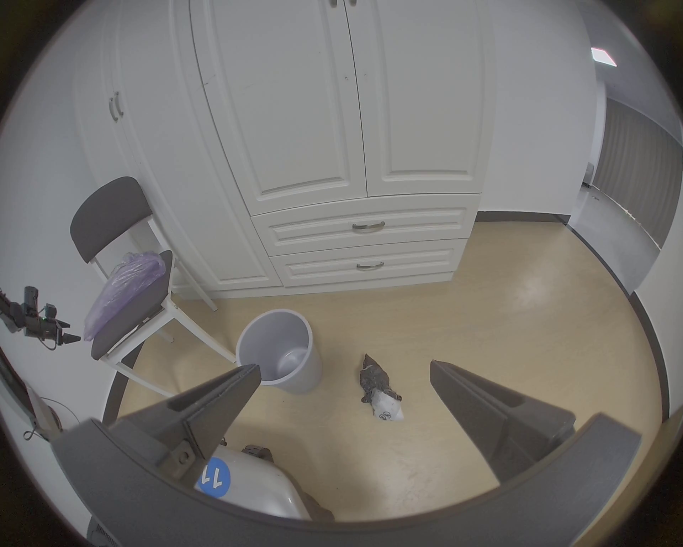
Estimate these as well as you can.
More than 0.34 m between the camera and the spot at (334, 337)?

Yes.

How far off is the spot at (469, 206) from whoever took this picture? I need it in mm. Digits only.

538

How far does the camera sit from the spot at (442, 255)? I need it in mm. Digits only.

696

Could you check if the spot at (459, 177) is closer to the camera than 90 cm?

Yes.

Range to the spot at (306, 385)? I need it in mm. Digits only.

517

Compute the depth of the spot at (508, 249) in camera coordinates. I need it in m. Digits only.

0.915

